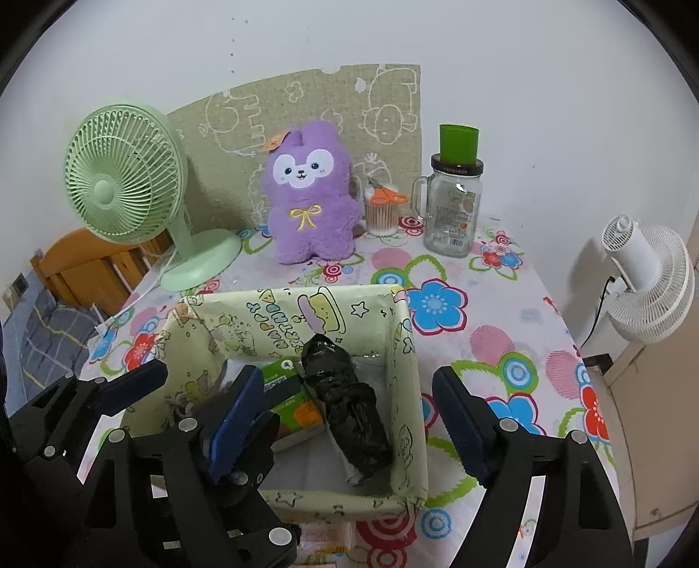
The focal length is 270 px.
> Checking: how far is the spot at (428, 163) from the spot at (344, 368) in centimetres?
My estimate is 38.4 cm.
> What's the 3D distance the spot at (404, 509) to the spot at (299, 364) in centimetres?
Looks like 16.9 cm.
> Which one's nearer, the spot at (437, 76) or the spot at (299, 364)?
The spot at (299, 364) is the nearer one.
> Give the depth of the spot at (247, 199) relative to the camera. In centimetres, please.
About 47.2 cm.
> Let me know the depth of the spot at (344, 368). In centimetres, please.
It's 20.1 cm away.
